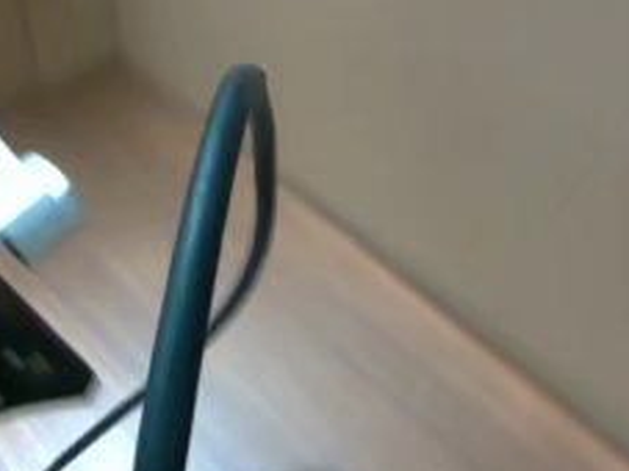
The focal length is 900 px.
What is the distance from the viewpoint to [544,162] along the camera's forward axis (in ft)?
2.125

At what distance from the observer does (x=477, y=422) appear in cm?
72.1

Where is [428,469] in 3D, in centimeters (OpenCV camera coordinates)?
(7.8, 17.0, 68.8)

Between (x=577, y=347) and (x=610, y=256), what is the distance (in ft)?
0.309

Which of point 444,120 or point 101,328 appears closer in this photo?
point 444,120

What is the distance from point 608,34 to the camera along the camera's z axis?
0.560 meters

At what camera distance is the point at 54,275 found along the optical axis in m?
0.821

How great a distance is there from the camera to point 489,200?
70.7 cm

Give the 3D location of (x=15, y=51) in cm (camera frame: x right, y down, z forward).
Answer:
(-35.0, -21.6, 100.4)

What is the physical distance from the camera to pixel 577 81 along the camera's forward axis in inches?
23.38

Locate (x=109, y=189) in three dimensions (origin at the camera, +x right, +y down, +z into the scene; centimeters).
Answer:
(-21.4, -4.8, 91.4)

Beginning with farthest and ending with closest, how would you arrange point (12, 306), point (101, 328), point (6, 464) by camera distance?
point (101, 328) > point (6, 464) > point (12, 306)

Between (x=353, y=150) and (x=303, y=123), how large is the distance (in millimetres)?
70

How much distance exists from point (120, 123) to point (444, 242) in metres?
0.414

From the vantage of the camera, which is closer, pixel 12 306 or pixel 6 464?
pixel 12 306

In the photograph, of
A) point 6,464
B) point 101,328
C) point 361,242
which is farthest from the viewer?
point 361,242

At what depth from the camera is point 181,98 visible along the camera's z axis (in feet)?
3.379

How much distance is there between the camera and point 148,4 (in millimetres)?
989

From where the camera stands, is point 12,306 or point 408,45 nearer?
point 12,306

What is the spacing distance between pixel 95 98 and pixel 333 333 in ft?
1.459

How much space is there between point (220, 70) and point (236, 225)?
0.173 meters

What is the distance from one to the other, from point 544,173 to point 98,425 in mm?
379

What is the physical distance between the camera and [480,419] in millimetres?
723
